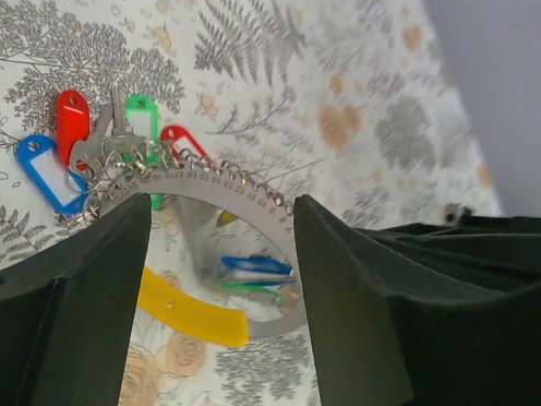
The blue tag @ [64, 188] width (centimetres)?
1.8 cm.
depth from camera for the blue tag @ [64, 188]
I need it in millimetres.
229 mm.
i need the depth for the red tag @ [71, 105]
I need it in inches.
9.4 in.
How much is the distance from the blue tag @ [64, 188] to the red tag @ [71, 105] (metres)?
0.047 m.
